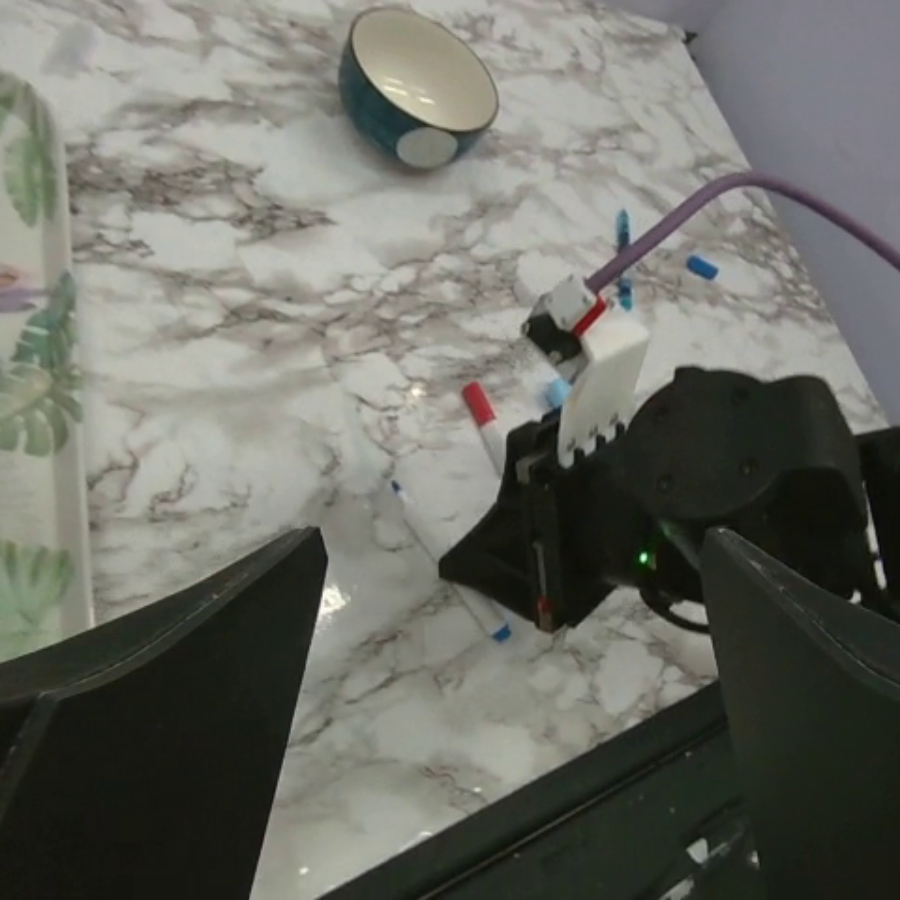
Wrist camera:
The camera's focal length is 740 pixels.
The leaf-patterned tray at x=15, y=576 lies to the gripper's left.
Looking through the camera, the leaf-patterned tray is about thirty-one centimetres away.
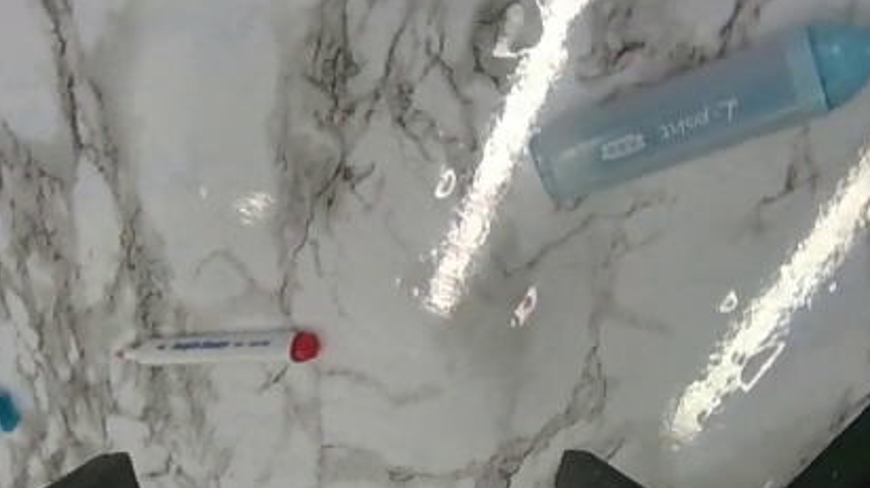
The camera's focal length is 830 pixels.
The pale blue marker at x=773, y=87 lies to the gripper's right.
Looking through the camera, the pale blue marker at x=773, y=87 is about twenty-one centimetres away.
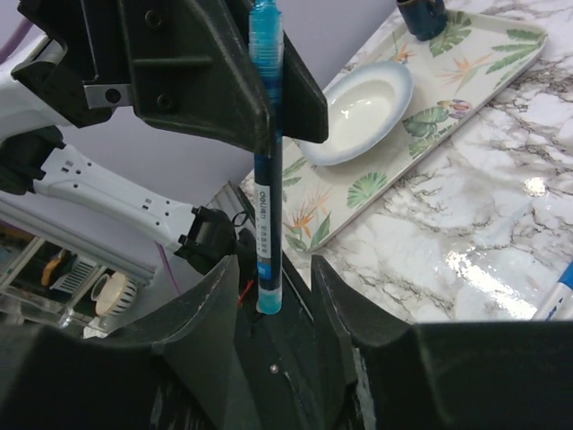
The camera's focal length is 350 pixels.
Looking through the camera, the blue pen at x=265, y=20 is about eleven centimetres away.
